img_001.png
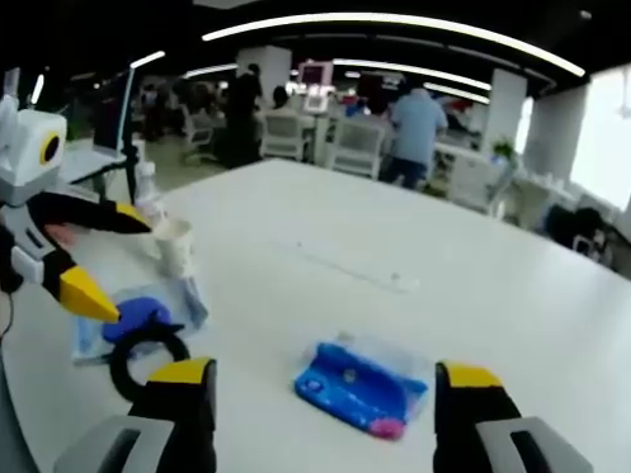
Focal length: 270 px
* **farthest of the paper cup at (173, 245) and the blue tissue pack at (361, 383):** the paper cup
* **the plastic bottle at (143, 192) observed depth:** 396 millimeters
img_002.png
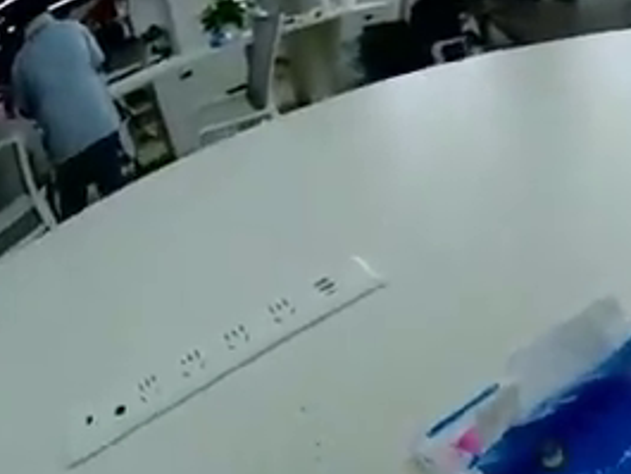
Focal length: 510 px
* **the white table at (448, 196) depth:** 494 millimeters
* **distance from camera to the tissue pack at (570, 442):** 210 millimeters
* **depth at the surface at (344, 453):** 270 millimeters
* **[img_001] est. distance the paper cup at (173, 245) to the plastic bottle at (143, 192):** 123 millimeters
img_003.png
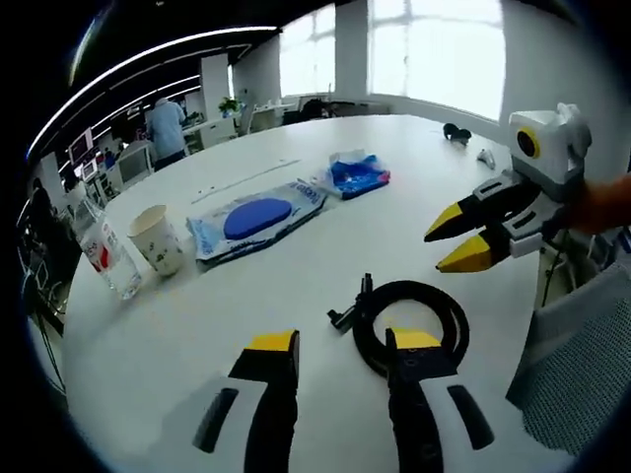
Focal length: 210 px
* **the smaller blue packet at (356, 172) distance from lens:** 392 millimeters
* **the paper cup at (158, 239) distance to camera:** 184 millimeters
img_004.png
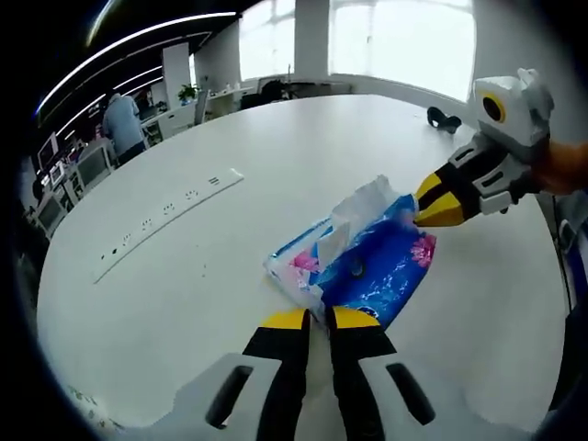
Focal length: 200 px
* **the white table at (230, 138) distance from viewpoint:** 421 millimeters
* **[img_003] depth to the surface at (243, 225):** 277 millimeters
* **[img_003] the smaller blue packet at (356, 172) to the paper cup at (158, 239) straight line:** 355 millimeters
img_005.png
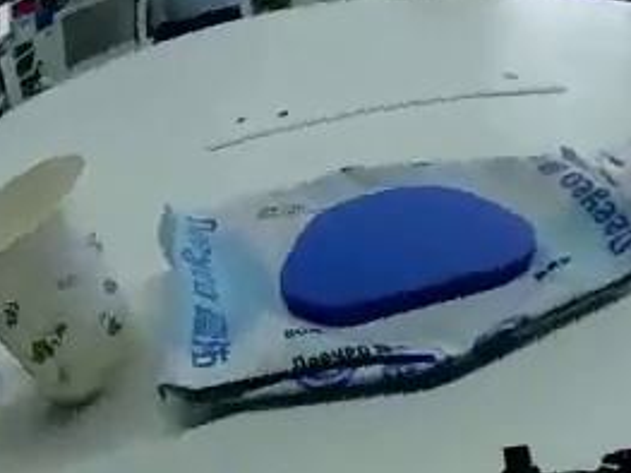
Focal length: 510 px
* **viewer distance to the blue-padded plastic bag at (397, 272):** 201 millimeters
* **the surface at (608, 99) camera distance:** 374 millimeters
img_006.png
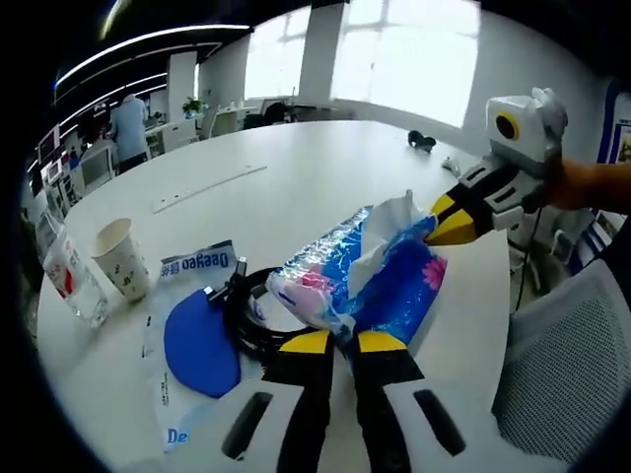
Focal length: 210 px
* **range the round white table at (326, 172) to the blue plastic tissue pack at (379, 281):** 398 millimeters
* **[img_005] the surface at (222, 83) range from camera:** 513 millimeters
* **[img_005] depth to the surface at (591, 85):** 404 millimeters
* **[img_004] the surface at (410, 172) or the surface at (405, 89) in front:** the surface at (410, 172)
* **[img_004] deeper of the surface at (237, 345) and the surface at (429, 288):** the surface at (429, 288)
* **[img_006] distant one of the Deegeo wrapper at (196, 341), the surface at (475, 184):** the surface at (475, 184)
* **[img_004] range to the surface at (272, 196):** 239 millimeters
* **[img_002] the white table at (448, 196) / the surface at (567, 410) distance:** 311 millimeters
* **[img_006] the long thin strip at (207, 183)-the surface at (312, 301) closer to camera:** the surface at (312, 301)
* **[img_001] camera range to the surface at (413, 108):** 2236 millimeters
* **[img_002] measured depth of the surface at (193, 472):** 290 millimeters
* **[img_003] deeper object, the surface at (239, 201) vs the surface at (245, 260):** the surface at (239, 201)
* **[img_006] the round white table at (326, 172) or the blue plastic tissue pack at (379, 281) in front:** the blue plastic tissue pack
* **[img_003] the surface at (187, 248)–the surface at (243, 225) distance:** 99 millimeters
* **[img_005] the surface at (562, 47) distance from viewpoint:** 519 millimeters
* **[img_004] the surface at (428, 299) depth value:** 138 millimeters
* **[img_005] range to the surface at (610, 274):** 183 millimeters
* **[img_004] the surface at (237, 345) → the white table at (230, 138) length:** 461 millimeters
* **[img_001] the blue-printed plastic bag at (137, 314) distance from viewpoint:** 307 millimeters
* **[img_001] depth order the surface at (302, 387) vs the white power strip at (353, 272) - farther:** the white power strip at (353, 272)
